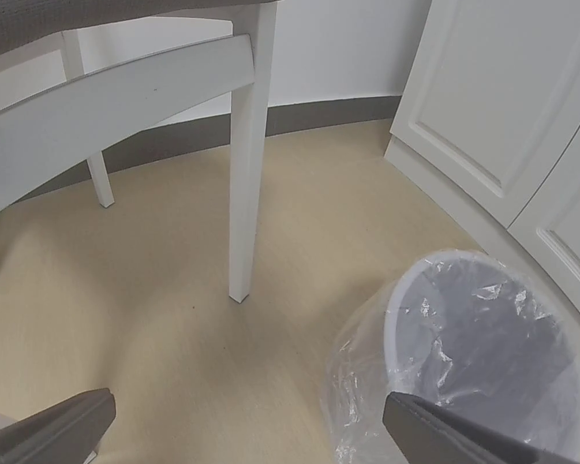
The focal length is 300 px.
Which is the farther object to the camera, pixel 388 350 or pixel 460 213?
pixel 460 213

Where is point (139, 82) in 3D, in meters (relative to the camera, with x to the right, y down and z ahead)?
(-0.080, -0.084, 0.141)

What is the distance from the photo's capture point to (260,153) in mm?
298

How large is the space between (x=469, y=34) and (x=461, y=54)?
0.156ft

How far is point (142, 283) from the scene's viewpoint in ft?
1.527

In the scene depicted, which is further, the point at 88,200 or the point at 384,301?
the point at 88,200

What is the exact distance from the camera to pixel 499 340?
0.984 feet

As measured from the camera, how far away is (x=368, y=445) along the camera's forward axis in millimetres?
200

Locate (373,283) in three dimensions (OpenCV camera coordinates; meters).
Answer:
(0.159, 0.095, 0.554)

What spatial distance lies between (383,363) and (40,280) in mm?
567

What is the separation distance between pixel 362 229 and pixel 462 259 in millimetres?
370

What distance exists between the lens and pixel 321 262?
568 millimetres

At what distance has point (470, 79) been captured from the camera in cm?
57.1

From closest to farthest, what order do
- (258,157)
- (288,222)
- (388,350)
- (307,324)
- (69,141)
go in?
(69,141)
(388,350)
(258,157)
(307,324)
(288,222)

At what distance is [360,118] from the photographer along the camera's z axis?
102.2 centimetres

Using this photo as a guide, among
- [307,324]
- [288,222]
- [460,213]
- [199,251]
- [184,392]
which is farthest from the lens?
[460,213]

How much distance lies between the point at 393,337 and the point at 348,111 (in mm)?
901

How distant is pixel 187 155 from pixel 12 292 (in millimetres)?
526

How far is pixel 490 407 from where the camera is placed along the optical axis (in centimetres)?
27.7

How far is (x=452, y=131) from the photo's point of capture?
2.144 feet

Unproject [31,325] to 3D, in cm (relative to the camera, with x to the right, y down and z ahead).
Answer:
(-42.4, 15.3, 36.5)

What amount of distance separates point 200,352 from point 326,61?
0.803 metres

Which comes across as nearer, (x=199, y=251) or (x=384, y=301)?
(x=384, y=301)
